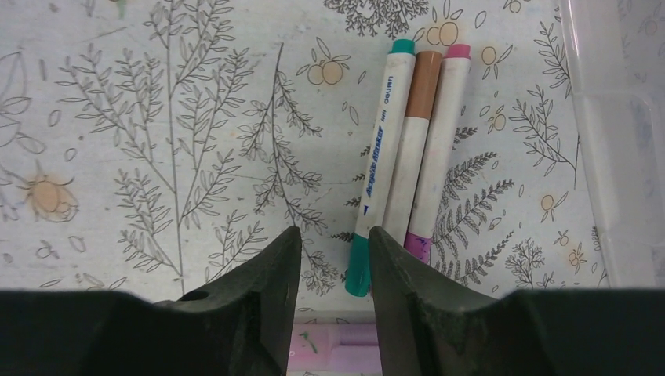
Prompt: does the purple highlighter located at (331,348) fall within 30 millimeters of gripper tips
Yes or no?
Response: No

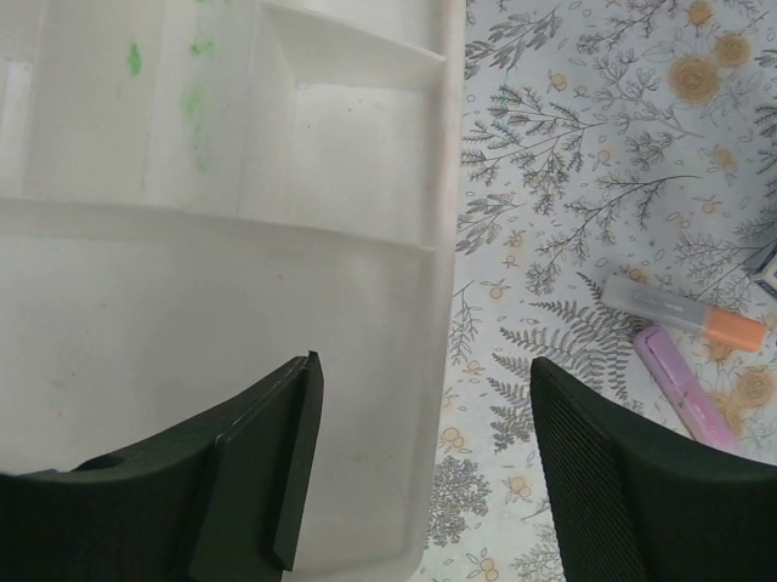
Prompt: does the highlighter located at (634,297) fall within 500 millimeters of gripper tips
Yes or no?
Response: Yes

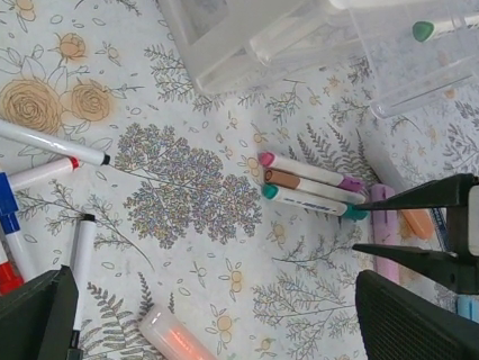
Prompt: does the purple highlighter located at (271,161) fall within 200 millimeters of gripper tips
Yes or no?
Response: No

